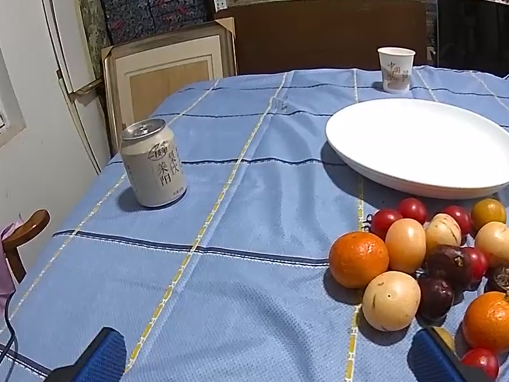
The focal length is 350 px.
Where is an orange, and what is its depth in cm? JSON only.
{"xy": [358, 256], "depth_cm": 24.7}
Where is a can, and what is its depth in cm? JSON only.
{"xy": [151, 159], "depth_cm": 35.1}
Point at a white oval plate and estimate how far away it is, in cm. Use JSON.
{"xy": [412, 146], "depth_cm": 42.0}
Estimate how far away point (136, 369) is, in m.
0.230
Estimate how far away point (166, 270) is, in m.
0.312
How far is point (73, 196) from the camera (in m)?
1.416
